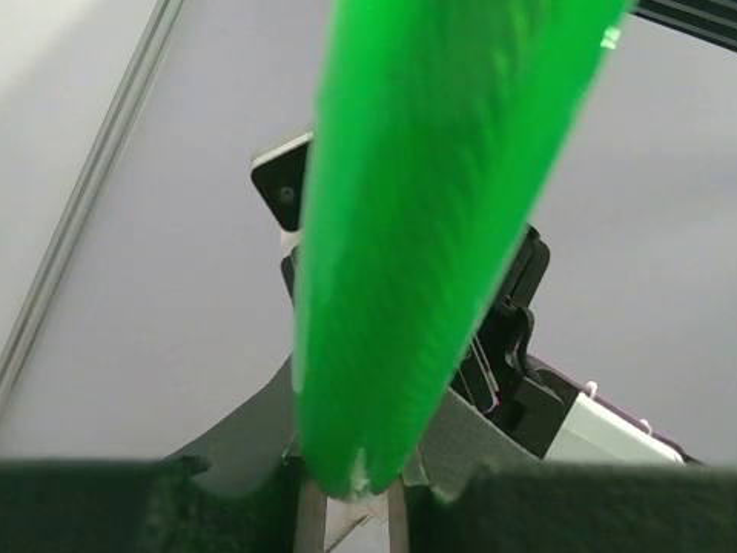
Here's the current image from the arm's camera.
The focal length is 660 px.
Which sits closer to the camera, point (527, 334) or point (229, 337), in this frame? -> Point (527, 334)
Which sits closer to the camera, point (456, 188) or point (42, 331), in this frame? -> Point (456, 188)
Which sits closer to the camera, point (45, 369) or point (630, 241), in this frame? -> Point (630, 241)
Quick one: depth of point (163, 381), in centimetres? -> Roughly 97.6 cm
